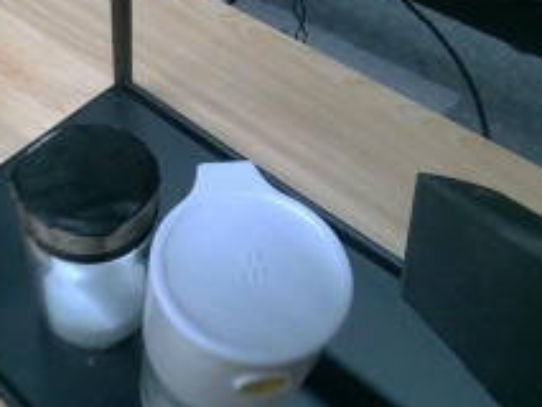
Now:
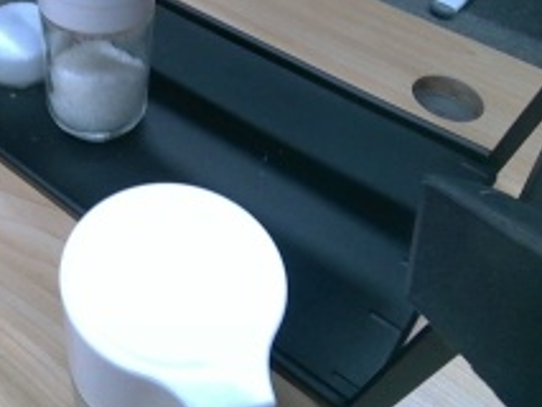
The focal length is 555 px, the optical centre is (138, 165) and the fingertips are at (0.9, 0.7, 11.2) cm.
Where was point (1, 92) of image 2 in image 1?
[75, 355]
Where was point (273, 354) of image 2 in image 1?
out of view
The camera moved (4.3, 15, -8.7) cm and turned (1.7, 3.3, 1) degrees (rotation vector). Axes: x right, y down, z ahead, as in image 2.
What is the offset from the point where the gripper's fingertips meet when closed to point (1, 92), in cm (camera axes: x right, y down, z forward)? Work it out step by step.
Match in image 1: (75, 355)
Lens distortion: small
Corrected for the turn = (75, 355) rotated by (-1.7, -3.3, -1) degrees = (45, 377)
Disparity in y = 377 - 92 = 285 px
Pixels from centre = 377 - 165 = 212 px
Depth = (focal length · move down - pixels from centre · move ahead) / disparity = (555 · 15 - 212 · (-8.7)) / 285 = (8325 - (-1844.4)) / 285 = 10169.4 / 285 = 35.7 cm
Right of the camera = (x - centre x) · depth / focal length = (1 - 138) · 35.7 / 555 = -8.8 cm
Down from the camera = (y - centre y) · depth / focal length = (92 - 165) · 35.7 / 555 = -4.7 cm
Offset = (right, down, depth) - fingertips = (-8.8, -4.7, 35.7) - (0.9, 0.7, 11.2) = (-9.7, -5.4, 24.5) cm
Between the fingers? no
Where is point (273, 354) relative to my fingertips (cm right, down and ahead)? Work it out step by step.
Match in image 1: out of view, so can't triangulate
Estimated depth ≈ 24.5 cm
Right of the camera = (x - centre x) · depth / focal length = (273 - 138) · 24.5 / 555 = 6.0 cm
Down from the camera = (y - centre y) · depth / focal length = (354 - 165) · 24.5 / 555 = 8.3 cm
Offset = (right, down, depth) - fingertips = (6.0, 8.3, 24.5) - (0.9, 0.7, 11.2) = (5.1, 7.6, 13.3) cm
Between the fingers? no
